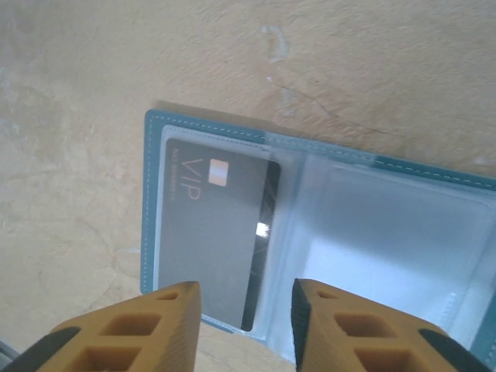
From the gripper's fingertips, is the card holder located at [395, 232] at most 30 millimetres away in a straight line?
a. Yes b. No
b. No
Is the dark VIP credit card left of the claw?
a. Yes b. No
a. Yes
